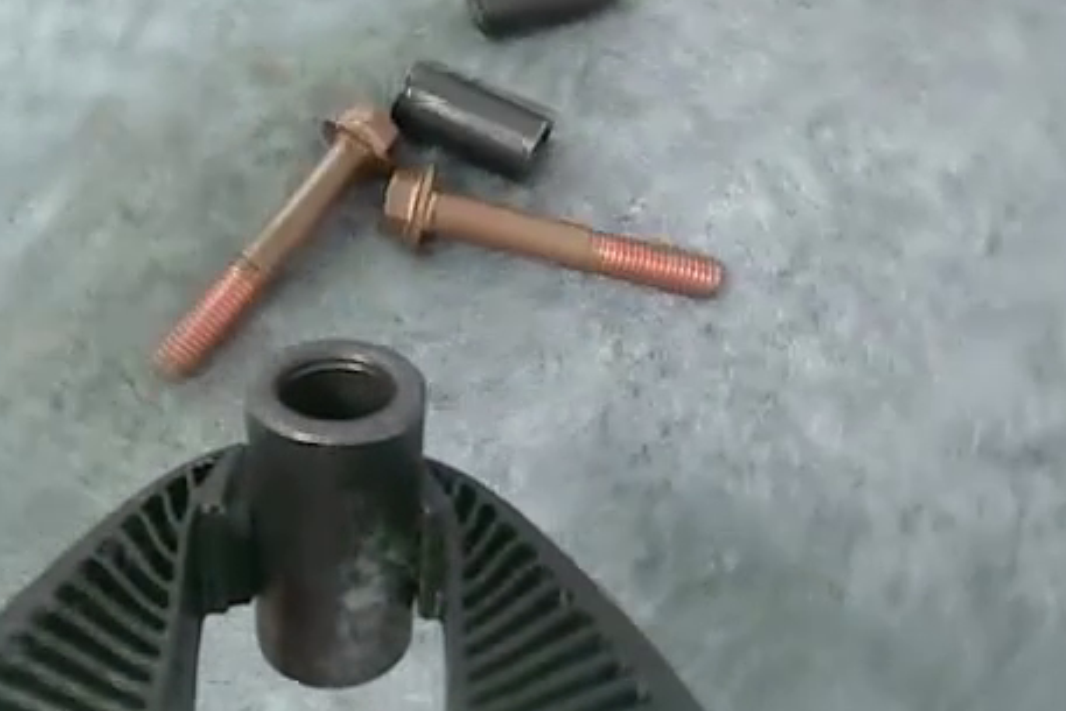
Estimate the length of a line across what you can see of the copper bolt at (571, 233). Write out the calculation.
Actual size ≈ 7.3 cm
Edges: (386, 200), (715, 259)
Size in pixels = √((715 − 386)² + (259 − 200)²) = 334 px
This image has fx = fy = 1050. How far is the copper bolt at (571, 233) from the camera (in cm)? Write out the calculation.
Depth = focal length × actual size / size in pixels = 1050 × 7.3 / 334 = 22.9 cm
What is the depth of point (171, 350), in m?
0.225
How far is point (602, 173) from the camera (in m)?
0.247
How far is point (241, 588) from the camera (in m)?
0.117
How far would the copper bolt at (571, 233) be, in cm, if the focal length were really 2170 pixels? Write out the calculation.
Depth = focal length × actual size / size in pixels = 2170 × 7.3 / 334 = 47.4 cm
